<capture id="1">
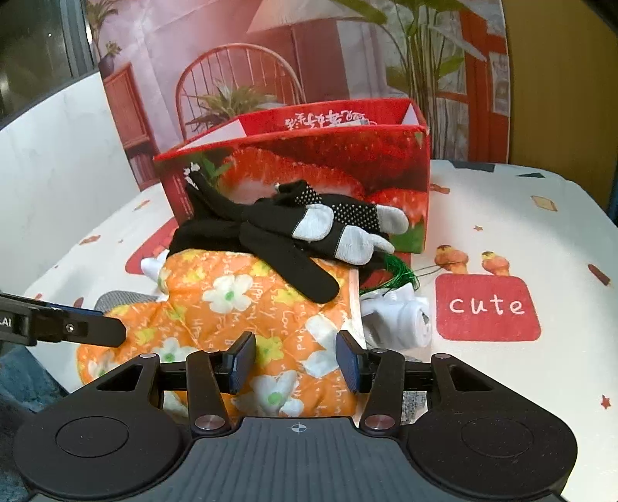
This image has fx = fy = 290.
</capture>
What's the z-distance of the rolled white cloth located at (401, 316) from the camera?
around 17.1 centimeters
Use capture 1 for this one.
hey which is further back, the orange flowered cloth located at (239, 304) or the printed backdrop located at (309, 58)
the printed backdrop
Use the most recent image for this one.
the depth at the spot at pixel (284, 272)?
around 20.3 centimeters
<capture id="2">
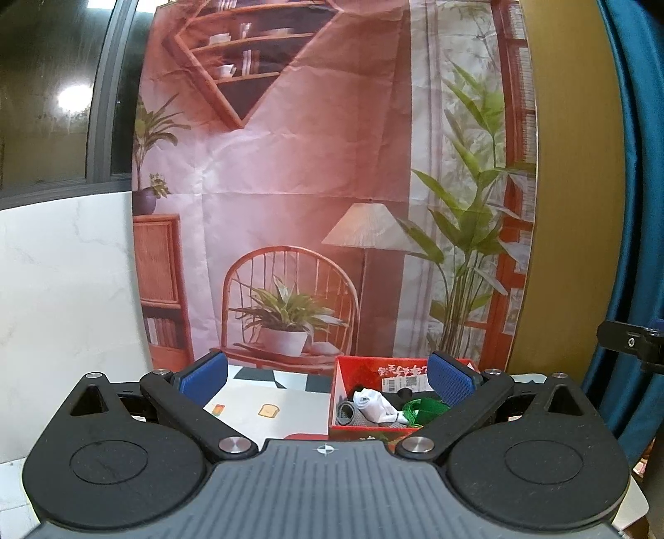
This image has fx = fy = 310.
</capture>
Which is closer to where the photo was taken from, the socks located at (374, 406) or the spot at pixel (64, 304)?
the socks located at (374, 406)
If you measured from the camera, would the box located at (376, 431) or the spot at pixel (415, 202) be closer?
the box located at (376, 431)
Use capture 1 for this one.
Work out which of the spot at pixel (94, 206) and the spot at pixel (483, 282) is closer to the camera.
the spot at pixel (483, 282)
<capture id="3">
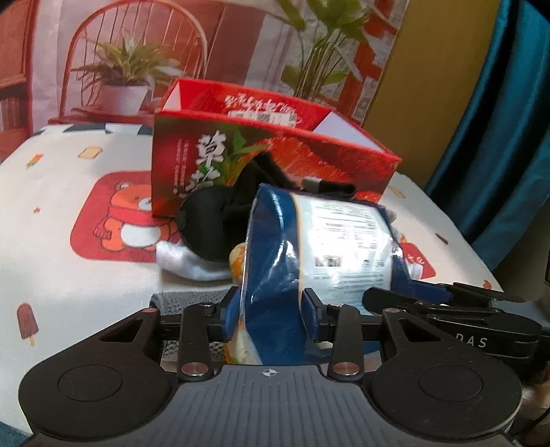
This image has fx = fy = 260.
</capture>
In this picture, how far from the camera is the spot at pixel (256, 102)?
around 43.3 centimeters
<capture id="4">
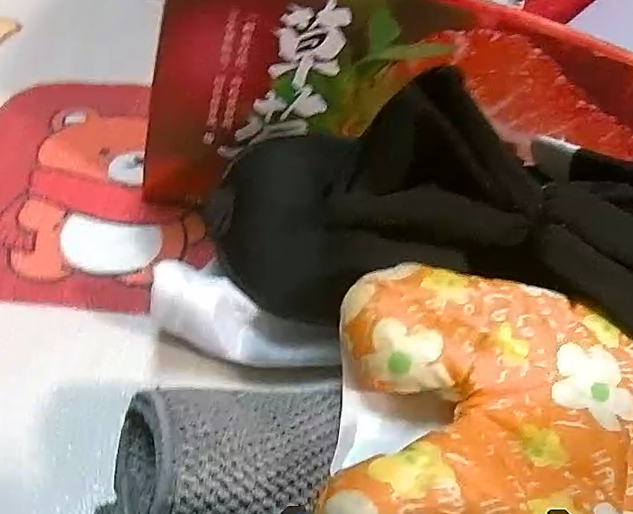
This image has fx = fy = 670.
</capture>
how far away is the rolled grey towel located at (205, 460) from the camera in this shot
around 17.8 centimeters
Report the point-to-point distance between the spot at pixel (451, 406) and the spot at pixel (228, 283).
around 9.4 centimeters
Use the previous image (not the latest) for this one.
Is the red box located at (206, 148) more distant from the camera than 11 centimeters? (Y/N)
Y
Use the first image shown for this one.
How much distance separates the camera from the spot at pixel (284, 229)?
around 21.6 centimeters
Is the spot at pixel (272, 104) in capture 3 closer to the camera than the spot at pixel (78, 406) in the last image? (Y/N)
N
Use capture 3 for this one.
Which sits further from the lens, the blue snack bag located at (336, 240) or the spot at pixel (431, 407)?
the blue snack bag located at (336, 240)
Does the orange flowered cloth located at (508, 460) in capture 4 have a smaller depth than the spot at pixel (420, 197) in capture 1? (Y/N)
Y
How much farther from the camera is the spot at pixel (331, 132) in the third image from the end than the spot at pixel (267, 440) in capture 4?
57.7 centimeters
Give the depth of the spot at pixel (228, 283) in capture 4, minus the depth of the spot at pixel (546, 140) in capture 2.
-42.5 centimeters
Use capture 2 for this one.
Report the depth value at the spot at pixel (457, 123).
around 71.8 centimeters
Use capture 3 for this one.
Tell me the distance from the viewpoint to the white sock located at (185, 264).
around 22.1 centimeters
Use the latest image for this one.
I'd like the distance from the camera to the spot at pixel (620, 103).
around 28.3 centimeters
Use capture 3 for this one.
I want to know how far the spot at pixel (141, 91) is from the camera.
around 55.9 centimeters
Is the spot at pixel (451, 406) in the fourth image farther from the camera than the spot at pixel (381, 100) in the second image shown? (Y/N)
N
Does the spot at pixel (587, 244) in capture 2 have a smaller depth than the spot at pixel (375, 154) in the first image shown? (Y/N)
N
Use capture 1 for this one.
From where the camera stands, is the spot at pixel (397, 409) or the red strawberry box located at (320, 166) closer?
the spot at pixel (397, 409)
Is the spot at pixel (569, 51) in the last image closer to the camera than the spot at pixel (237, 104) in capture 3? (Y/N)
Y
